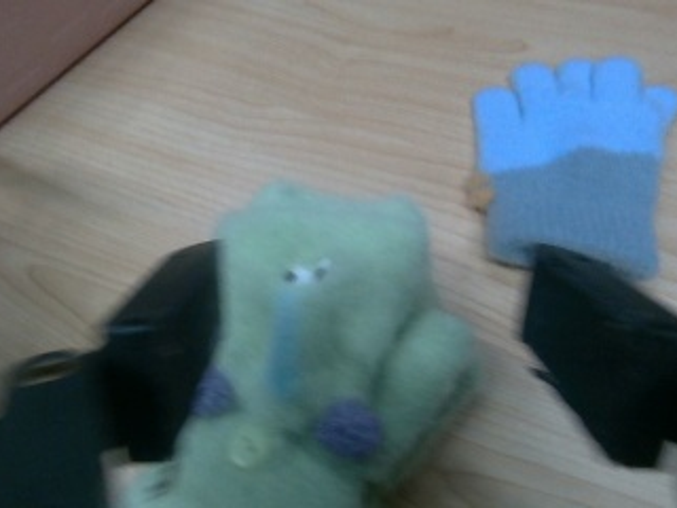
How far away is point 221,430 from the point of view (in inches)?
4.86

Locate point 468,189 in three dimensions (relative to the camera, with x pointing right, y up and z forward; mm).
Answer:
(56, 28, 200)

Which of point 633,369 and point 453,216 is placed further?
point 453,216

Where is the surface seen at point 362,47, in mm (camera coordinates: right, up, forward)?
(14, 119, 264)

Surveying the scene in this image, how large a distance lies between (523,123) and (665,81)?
8.4 cm

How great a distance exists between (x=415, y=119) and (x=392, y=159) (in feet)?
0.10

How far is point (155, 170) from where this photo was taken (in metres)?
0.22

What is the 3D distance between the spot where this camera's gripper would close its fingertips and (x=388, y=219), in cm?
2.7

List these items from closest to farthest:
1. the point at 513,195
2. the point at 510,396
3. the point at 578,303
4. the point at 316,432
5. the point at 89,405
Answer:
the point at 89,405 < the point at 578,303 < the point at 316,432 < the point at 510,396 < the point at 513,195

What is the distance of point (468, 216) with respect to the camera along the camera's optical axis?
195mm

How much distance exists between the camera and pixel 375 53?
0.26 m

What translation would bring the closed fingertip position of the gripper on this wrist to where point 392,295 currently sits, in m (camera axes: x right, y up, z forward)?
(0.009, -0.005, 0.014)

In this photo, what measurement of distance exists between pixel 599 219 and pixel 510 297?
0.04 metres

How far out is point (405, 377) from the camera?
0.13 m

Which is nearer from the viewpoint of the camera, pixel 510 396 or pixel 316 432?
pixel 316 432

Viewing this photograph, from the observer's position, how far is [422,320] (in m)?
0.13

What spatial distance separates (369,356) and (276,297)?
31 millimetres

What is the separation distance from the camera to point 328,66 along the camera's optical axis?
25.7cm

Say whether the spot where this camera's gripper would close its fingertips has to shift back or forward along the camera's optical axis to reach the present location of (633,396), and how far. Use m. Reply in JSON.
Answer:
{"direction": "back", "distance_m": 0.044}

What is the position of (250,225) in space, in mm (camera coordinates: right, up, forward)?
(-27, 9, 141)

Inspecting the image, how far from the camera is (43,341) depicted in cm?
17.8

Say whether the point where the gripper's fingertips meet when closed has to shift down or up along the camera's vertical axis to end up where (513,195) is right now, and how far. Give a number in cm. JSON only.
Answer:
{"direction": "up", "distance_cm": 2.9}

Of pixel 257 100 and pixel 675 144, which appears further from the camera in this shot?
pixel 257 100

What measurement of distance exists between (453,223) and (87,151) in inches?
7.37

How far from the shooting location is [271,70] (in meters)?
0.26

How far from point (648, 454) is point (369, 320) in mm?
68

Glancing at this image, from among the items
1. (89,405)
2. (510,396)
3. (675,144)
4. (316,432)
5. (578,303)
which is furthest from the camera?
(675,144)
